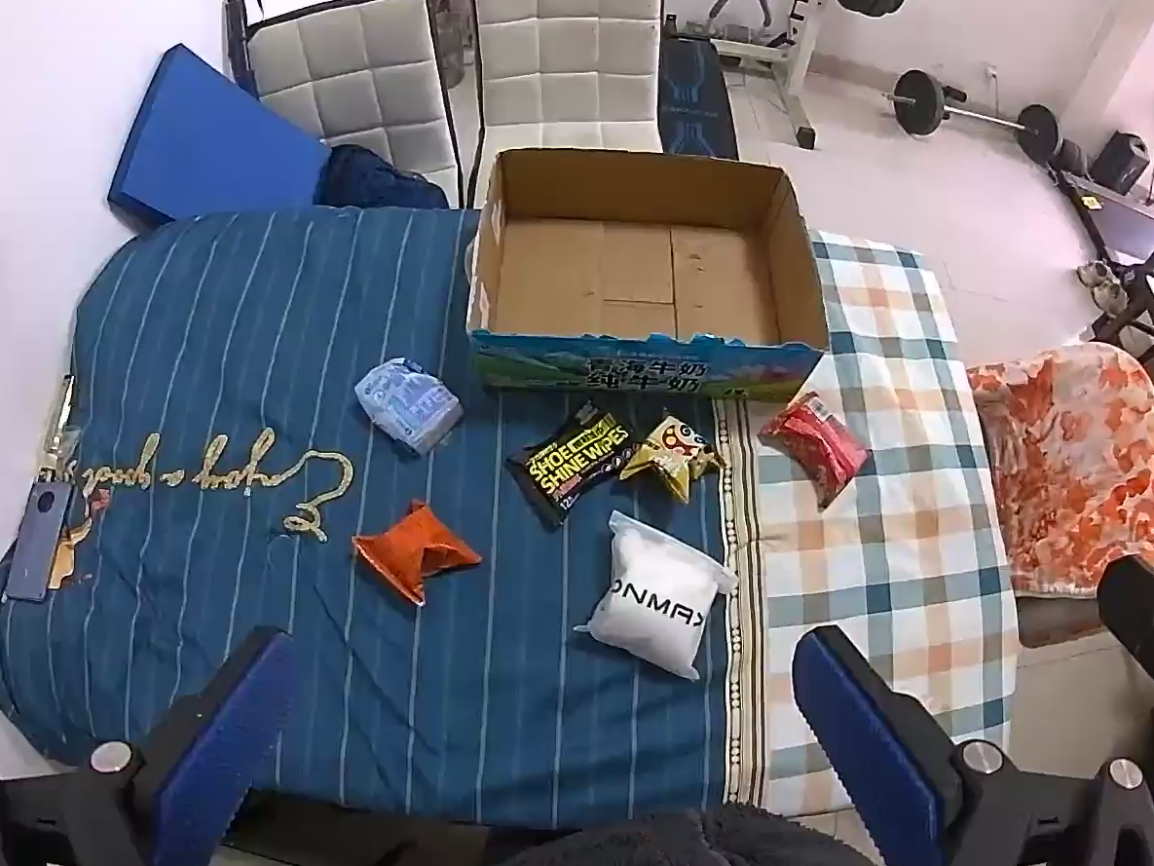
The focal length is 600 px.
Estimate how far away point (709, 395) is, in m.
0.60
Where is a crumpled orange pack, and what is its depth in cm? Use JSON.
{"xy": [416, 551], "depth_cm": 51.4}
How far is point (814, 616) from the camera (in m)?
0.52
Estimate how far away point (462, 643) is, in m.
0.51
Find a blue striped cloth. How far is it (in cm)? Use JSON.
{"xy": [231, 337], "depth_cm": 62.6}
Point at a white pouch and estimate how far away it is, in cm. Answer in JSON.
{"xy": [656, 595], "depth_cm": 47.9}
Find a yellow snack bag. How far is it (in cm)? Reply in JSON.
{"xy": [674, 456], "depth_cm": 54.3}
